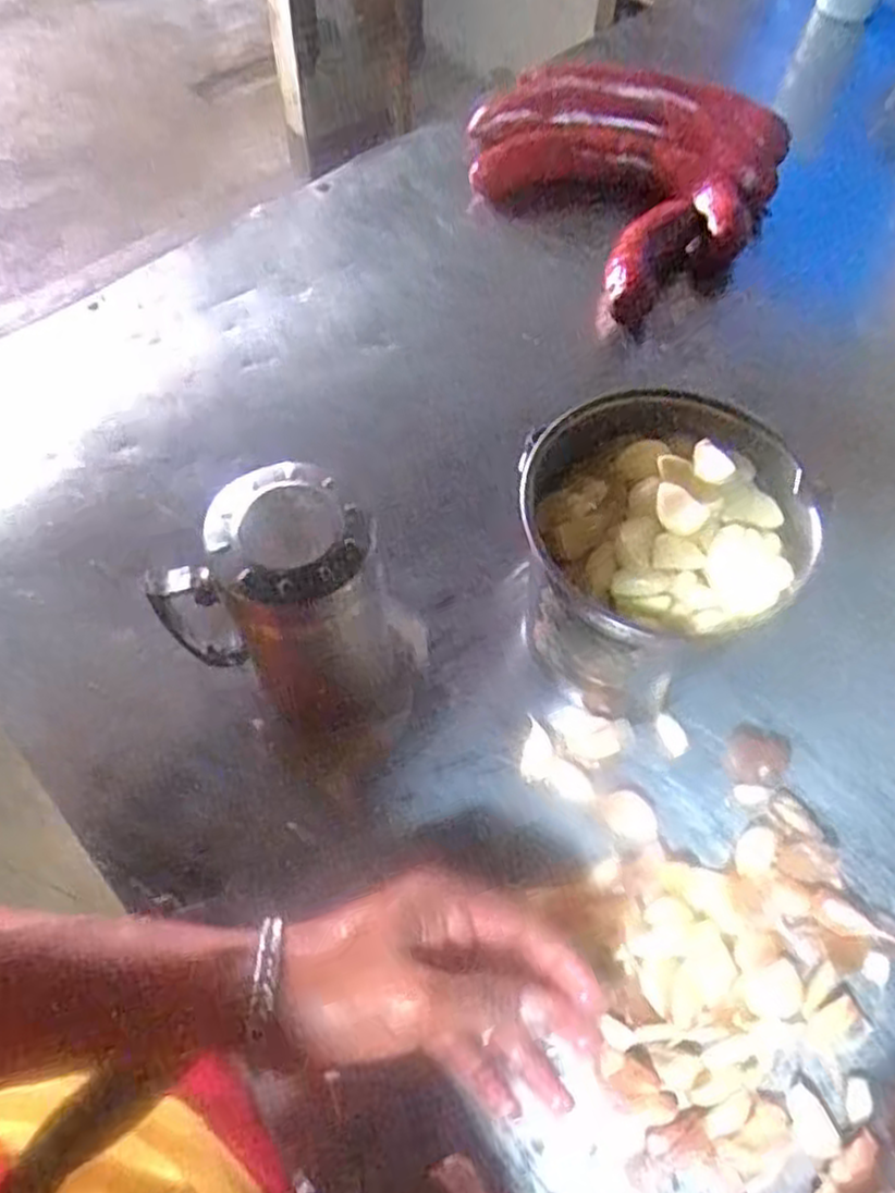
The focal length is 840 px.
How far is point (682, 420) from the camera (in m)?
0.382
